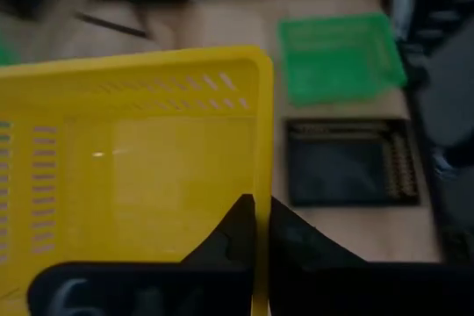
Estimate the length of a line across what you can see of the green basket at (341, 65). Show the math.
True size ~ 15.5 cm
Edges: (282, 64), (396, 52)
Size in pixels = sqrt((396 - 282)**2 + (64 - 52)**2) = 115 px
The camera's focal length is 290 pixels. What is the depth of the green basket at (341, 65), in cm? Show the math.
Depth = focal length * true size / size in pixels = 290 * 15.5 / 115 = 39.1 cm
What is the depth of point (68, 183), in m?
0.185
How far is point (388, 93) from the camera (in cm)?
41.6
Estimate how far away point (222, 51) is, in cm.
9.7
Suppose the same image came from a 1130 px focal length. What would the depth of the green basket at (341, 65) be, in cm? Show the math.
Depth = focal length * true size / size in pixels = 1130 * 15.5 / 115 = 152.3 cm
